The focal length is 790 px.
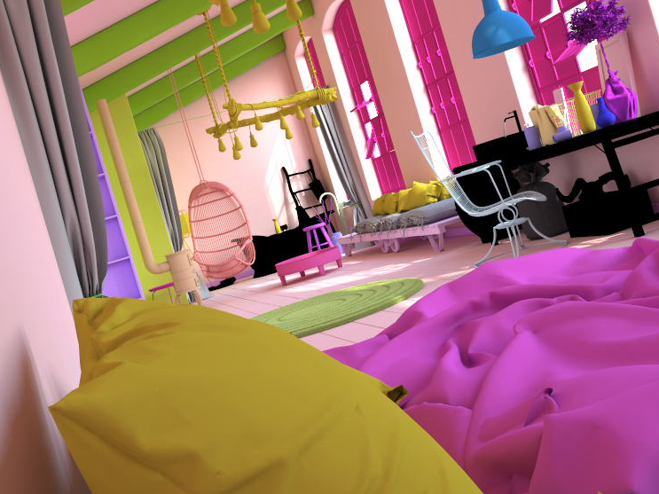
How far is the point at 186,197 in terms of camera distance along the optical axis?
14.0 m

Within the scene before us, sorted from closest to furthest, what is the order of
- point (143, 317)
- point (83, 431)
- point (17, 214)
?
point (83, 431) → point (143, 317) → point (17, 214)

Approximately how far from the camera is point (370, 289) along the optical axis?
6809 mm

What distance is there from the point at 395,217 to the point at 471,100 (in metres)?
1.91

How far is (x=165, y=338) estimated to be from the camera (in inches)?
40.4

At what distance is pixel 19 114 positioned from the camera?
12.7 ft

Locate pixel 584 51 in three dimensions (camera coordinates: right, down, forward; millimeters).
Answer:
(4262, -3276, 13340)

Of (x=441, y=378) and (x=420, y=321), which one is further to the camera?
(x=420, y=321)

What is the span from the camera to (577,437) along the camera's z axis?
1.30 meters

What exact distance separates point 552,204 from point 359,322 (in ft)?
8.36

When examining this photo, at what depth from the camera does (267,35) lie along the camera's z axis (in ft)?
40.2

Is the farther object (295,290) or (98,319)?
(295,290)

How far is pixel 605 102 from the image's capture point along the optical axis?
6.01m

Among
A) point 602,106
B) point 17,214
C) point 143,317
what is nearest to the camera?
point 143,317

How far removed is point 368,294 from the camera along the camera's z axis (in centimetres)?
647

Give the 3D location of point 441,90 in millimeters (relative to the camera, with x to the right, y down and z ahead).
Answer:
(1380, -1933, 9762)

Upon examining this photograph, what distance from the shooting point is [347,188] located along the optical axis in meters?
12.9

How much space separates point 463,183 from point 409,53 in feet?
8.83

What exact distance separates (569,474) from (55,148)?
3263mm

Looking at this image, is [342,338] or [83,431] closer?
[83,431]

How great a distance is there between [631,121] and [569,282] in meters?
3.68

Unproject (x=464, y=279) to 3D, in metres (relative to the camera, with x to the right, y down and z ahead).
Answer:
(0.47, 0.11, 2.77)

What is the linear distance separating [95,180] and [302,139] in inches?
425
